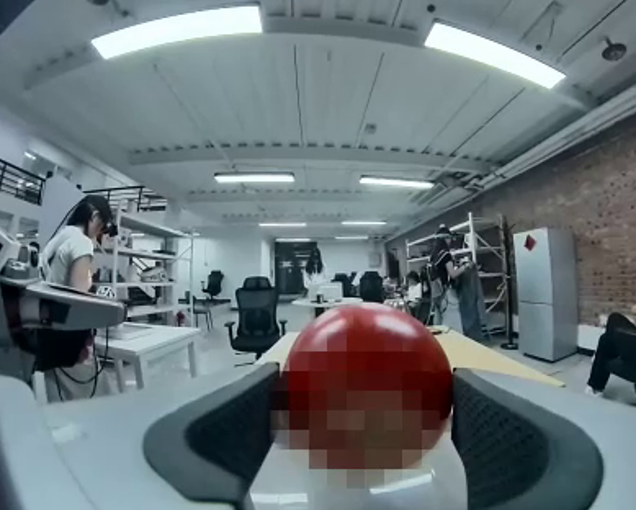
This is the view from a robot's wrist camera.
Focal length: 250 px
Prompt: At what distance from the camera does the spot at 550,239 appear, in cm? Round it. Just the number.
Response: 190

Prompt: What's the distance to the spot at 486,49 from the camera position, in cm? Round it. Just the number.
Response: 106

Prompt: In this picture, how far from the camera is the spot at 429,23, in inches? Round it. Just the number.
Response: 49

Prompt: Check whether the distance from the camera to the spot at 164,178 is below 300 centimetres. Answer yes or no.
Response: No

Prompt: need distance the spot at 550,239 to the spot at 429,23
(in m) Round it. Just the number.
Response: 2.36

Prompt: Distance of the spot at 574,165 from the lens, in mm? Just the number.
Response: 1832

